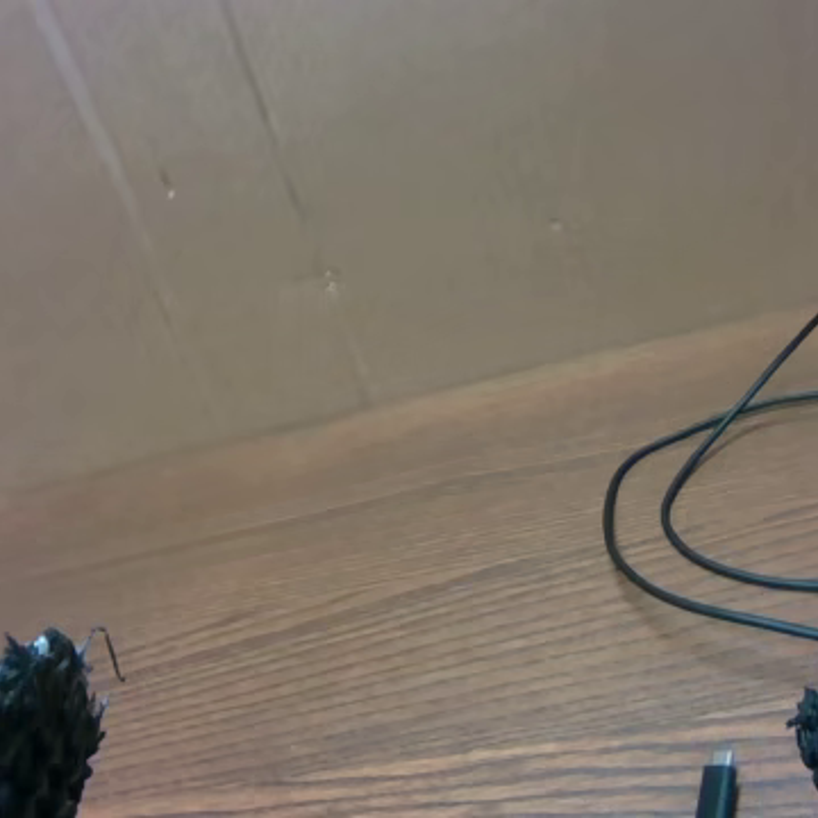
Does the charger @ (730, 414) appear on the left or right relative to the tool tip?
right
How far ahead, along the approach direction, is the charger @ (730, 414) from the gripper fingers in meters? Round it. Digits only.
0.34
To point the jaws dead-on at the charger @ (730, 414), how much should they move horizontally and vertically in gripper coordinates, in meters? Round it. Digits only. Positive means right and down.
0.16, 0.12
